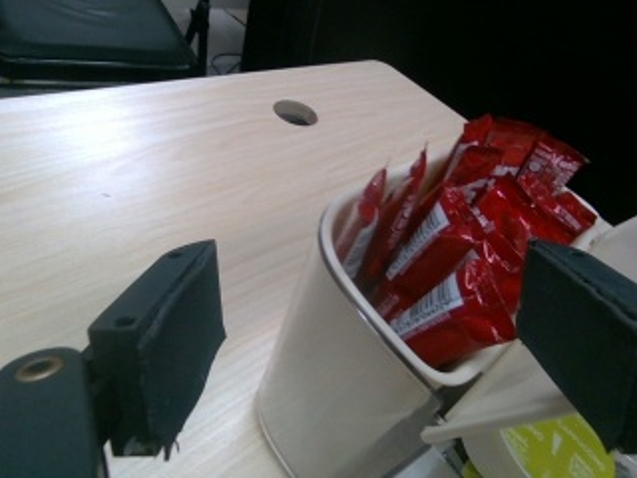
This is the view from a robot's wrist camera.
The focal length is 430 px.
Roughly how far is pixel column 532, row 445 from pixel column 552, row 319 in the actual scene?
approx. 77 millimeters
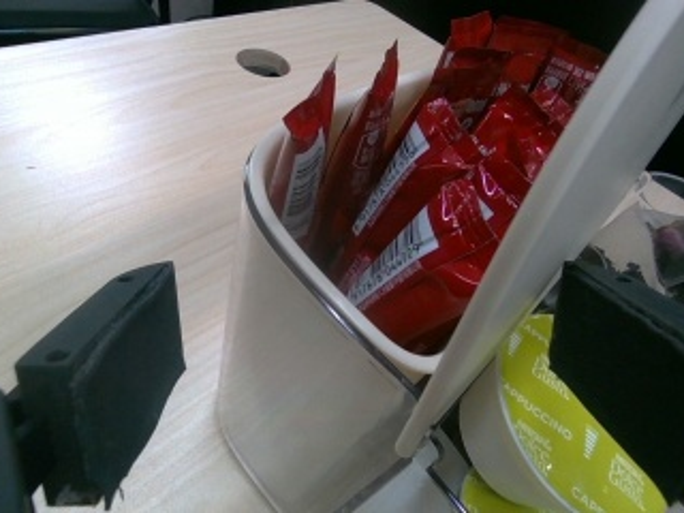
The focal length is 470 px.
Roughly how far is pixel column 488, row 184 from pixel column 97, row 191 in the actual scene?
approx. 235 millimeters
